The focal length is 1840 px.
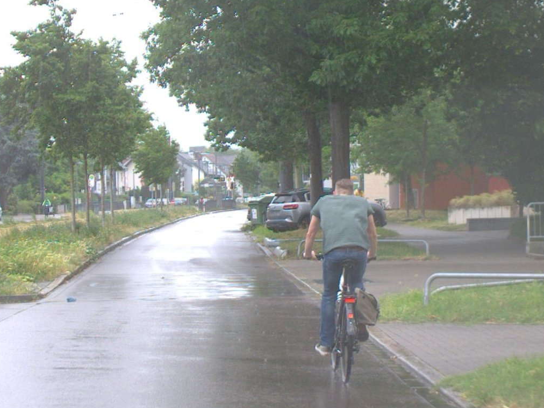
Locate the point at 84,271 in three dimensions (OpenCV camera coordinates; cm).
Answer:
(-361, 129, 3546)

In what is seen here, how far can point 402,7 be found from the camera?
49489mm

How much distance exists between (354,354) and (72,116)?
37.1 metres

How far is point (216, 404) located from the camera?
1417cm

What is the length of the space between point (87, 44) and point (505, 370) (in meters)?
37.8

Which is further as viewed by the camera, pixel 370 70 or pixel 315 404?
pixel 370 70

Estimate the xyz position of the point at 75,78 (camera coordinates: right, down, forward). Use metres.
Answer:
(-5.48, -3.49, 51.26)

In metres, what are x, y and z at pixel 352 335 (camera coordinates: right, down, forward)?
(0.67, 1.09, 15.37)

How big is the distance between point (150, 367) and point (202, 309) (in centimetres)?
758

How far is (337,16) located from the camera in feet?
142

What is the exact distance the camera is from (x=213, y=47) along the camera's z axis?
53023mm

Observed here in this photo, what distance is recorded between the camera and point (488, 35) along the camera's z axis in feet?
148

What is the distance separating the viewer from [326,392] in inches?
590

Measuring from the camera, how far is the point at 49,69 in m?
50.7

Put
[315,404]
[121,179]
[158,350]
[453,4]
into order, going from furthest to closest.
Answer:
1. [121,179]
2. [453,4]
3. [158,350]
4. [315,404]

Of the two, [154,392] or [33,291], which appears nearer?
[154,392]

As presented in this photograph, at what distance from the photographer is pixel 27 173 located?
86.0ft

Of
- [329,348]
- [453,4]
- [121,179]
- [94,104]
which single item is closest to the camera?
[329,348]

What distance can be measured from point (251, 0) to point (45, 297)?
1738 centimetres

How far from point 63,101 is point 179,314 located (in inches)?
1126

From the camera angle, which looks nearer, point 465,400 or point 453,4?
point 465,400

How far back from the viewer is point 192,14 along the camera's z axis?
164ft

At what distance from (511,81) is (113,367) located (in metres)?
31.1
